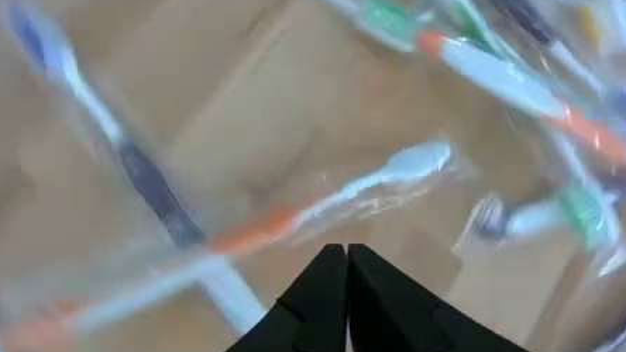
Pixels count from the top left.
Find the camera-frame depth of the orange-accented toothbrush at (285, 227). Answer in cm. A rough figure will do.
Approx. 19 cm
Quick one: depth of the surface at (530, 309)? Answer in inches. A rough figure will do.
Approx. 8 in
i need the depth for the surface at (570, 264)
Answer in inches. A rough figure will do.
Approx. 8 in
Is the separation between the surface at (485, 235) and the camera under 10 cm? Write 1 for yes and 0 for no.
0
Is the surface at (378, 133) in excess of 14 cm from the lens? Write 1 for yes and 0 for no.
1
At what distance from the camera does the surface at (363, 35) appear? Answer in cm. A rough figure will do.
Approx. 21 cm
